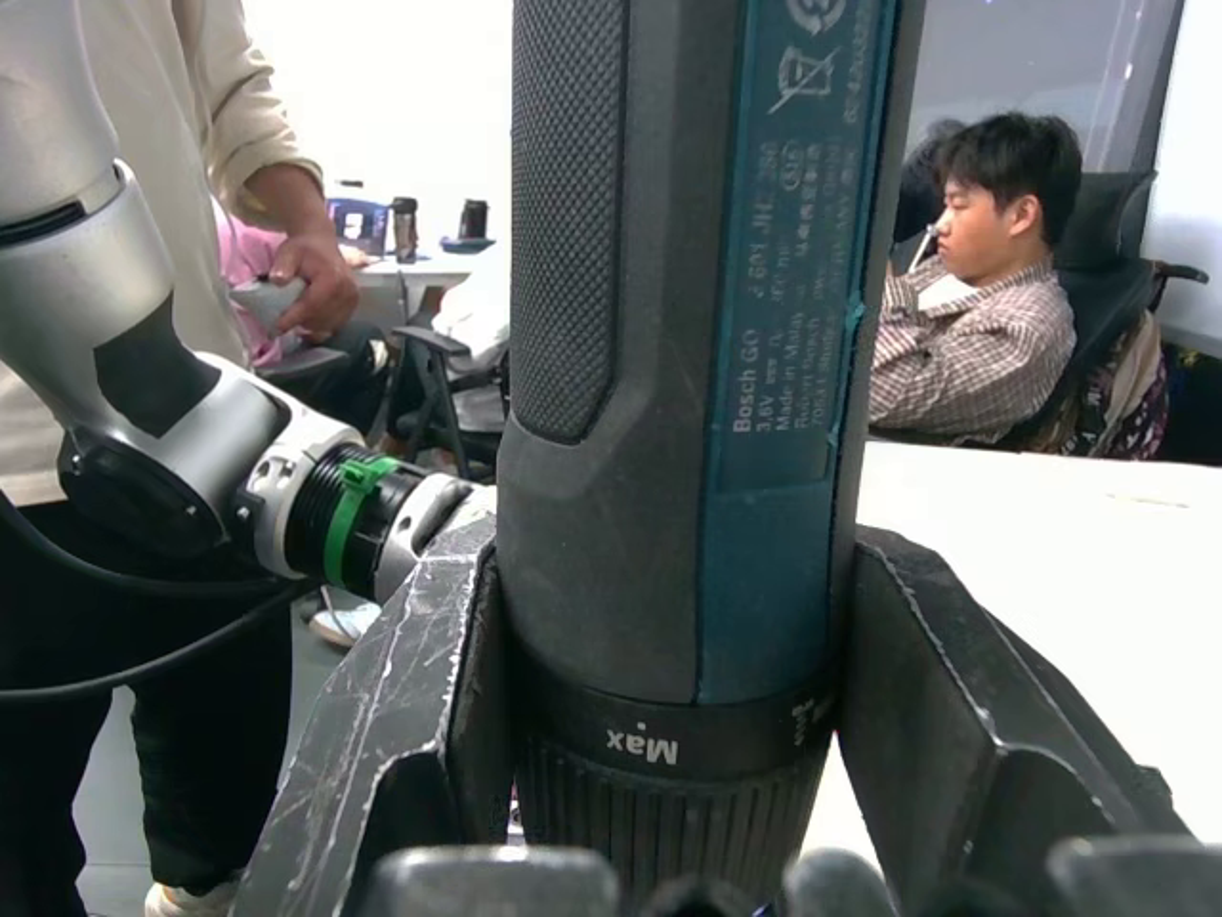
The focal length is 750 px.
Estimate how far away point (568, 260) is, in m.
0.064
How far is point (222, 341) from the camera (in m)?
0.689
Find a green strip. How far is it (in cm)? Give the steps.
Position in the image: (358, 476)
Edges: (325, 563), (372, 461)
Size in the image = √((372 − 325)² + (563 − 461)²) = 112 px
Physical size ≈ 4.2 cm
Depth = focal length × physical size ÷ size in the image = 750 × 4.2 ÷ 112 = 28.1 cm
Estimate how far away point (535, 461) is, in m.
0.070
